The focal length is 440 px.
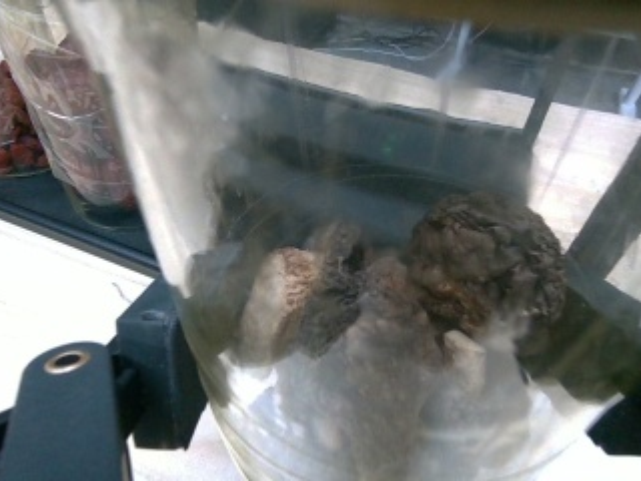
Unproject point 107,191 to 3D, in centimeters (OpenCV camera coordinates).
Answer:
(-10.0, -2.3, 20.7)

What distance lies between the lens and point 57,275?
21.9cm

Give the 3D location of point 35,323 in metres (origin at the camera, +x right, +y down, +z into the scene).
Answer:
(-0.129, 0.038, 0.200)

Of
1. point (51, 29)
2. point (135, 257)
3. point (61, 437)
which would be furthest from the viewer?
point (135, 257)

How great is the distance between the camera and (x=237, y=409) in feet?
0.239

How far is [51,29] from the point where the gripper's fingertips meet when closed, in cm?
14.2

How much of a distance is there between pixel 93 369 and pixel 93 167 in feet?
0.518

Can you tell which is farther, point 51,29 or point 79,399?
point 51,29

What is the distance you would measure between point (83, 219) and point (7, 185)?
0.058 m

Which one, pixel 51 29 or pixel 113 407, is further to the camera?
pixel 51 29

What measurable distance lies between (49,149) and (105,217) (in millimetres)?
40

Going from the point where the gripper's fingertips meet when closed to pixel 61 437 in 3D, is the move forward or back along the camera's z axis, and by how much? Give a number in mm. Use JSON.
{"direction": "back", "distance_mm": 61}

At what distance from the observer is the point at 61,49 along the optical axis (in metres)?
0.160

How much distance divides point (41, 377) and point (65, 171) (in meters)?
0.168

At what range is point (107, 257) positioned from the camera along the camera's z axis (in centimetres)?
22.2

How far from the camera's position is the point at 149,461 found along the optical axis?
6.31 inches

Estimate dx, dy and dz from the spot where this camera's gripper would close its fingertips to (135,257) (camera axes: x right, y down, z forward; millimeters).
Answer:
(-101, 2, 100)

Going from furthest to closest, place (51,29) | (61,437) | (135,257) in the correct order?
(135,257)
(51,29)
(61,437)

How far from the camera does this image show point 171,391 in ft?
0.234

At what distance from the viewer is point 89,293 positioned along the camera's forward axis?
21.2cm

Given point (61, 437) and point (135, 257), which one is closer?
point (61, 437)

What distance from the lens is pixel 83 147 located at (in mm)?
187

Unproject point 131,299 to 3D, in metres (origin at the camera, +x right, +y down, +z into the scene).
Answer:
(-0.090, 0.028, 0.210)

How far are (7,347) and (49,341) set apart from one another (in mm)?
17

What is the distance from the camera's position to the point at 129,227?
0.220 metres
